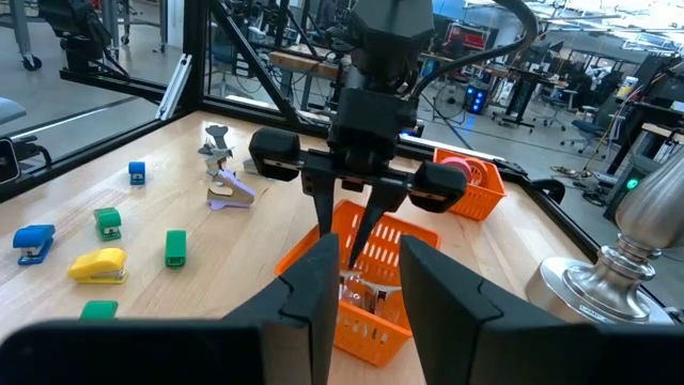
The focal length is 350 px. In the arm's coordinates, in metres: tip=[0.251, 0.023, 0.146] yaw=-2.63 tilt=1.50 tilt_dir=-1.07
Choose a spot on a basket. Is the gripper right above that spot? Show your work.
Basket: pixel (369, 337)
Going straight down, the gripper lands: below the picture
Offset right in the picture ≈ 0.037 m
Offset up in the picture ≈ 0.093 m
Picture right, in the arm's axes = (cos(yaw), sin(yaw)) = (cos(-2.63), sin(-2.63)) = (-0.872, -0.490)
Picture up, in the arm's axes = (-sin(yaw), cos(yaw)) = (0.490, -0.872)
Move = offset right × picture right + offset up × picture up = 0.037 × (-0.872, -0.490) + 0.093 × (0.490, -0.872) = (0.013, -0.099) m
Target = tip + move = (0.251, 0.023) + (0.013, -0.099) = (0.264, -0.076) m
Length of the move = √(0.013² + (-0.099)²) = 0.100 m
Lined up (within 0.02 m)? 0.100 ≥ 0.02, so no
